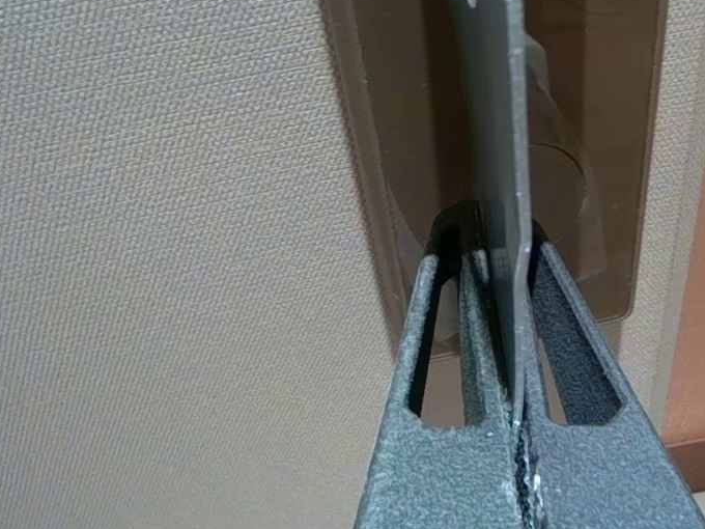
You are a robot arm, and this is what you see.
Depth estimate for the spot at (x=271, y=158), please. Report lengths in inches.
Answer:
Roughly 6.9 in
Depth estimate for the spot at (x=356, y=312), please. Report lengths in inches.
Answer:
Roughly 8.3 in
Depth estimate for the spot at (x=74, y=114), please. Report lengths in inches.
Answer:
Roughly 6.5 in
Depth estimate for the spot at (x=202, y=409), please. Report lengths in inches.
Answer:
Roughly 9.1 in
